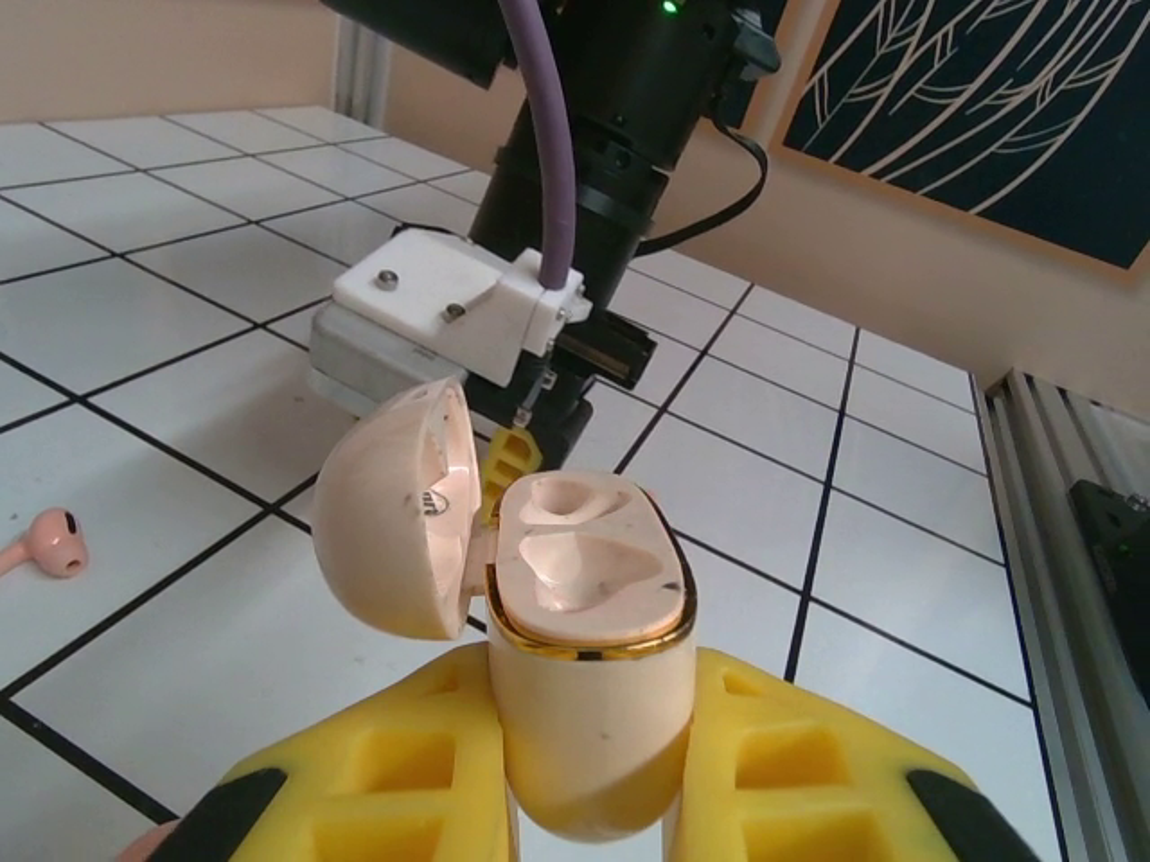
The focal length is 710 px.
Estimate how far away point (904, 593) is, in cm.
33.0
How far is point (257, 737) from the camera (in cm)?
19.7
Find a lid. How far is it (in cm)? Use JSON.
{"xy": [398, 489], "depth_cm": 6.6}
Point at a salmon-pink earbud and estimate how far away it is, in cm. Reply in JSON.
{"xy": [54, 546], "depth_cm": 21.8}
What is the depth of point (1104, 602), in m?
0.370
